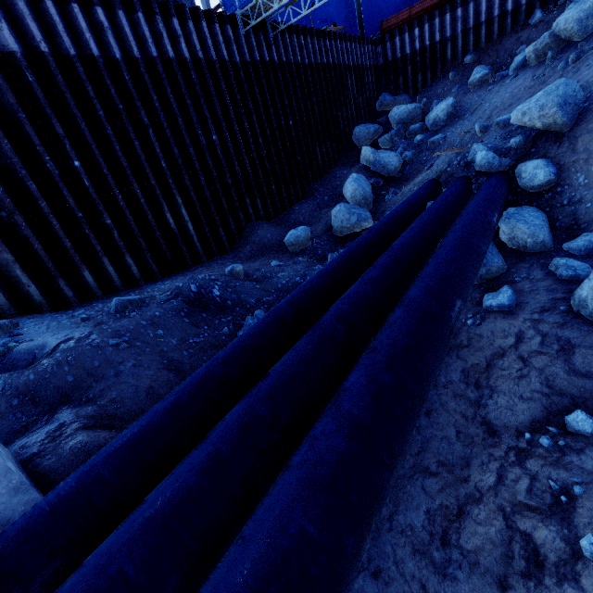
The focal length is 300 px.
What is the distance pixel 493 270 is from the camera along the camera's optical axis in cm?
535

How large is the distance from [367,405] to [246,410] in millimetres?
1009

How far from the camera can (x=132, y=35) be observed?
23.8ft

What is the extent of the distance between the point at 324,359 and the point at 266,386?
2.12ft

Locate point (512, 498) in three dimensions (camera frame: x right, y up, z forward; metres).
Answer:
(2.22, -2.08, 3.04)

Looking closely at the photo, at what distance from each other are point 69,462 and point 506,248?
26.3 feet

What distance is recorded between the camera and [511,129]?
8.61 metres

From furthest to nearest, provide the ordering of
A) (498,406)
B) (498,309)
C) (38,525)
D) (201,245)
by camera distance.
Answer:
(201,245), (498,309), (498,406), (38,525)

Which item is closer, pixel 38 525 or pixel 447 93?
pixel 38 525

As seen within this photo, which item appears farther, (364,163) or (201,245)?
(364,163)

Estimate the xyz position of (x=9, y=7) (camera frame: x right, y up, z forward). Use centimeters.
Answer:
(-546, 549, 564)

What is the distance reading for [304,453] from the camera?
2059 millimetres

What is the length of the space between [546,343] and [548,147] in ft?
19.5

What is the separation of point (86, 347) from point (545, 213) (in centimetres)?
941

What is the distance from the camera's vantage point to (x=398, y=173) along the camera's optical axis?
39.6 feet

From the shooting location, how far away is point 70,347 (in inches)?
178

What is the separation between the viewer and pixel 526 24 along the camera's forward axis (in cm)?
1316

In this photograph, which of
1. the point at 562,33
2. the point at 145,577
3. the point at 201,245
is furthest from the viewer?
the point at 562,33

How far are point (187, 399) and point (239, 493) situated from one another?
1090mm

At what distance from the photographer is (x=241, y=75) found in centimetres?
973

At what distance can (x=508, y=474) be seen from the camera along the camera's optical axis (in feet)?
10.5

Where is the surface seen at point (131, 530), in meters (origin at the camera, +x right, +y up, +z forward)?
(-1.04, -1.47, 1.86)

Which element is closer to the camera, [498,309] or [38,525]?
[38,525]
